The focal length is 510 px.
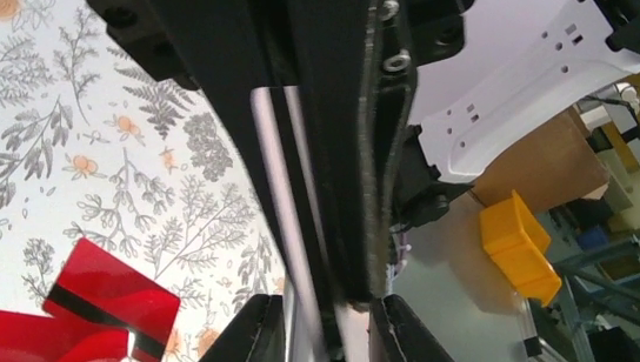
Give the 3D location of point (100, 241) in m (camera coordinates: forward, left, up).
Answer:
(0.342, 0.146, -0.040)

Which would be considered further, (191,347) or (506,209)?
(506,209)

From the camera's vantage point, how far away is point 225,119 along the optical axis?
0.332ft

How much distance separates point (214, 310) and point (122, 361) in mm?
84

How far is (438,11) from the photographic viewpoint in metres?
0.140

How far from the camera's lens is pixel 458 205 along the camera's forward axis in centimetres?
91.3

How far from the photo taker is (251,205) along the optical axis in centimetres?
47.9

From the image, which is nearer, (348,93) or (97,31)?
(348,93)

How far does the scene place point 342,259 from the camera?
0.098 metres

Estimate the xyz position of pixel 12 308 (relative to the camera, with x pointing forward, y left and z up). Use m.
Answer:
(0.283, 0.169, -0.070)

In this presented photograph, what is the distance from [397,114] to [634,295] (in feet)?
12.875

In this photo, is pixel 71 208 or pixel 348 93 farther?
pixel 71 208

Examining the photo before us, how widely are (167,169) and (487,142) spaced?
270 mm

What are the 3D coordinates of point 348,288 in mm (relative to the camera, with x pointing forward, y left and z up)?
(99, -5, -20)

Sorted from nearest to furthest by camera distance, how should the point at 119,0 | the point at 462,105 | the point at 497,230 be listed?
the point at 119,0 → the point at 462,105 → the point at 497,230

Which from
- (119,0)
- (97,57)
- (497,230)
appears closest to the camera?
(119,0)

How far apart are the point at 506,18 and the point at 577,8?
15.72 inches

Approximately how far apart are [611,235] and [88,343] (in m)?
5.701

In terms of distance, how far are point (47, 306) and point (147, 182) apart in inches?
4.82

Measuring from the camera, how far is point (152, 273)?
364mm

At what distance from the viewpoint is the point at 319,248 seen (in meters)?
0.098

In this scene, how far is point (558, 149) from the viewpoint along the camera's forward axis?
3.016 feet

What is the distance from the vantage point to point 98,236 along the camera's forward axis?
0.342 meters
